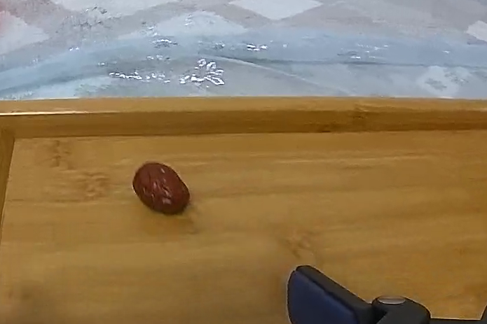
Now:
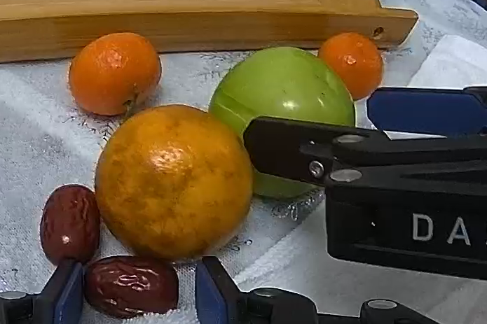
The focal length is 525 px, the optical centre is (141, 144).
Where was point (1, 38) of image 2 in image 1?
out of view
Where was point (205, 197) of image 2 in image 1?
out of view
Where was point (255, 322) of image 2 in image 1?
on the gripper
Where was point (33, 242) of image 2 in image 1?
out of view
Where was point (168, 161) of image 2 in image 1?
out of view
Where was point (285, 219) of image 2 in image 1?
out of view
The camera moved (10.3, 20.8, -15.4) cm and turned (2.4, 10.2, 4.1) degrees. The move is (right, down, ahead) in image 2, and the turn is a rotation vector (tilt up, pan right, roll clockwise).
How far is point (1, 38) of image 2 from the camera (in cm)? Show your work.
In image 1: out of view, so can't triangulate
Depth by eye ~ 24.1 cm
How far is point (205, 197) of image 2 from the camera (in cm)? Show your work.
In image 1: out of view, so can't triangulate
Depth by eye ~ 16.0 cm
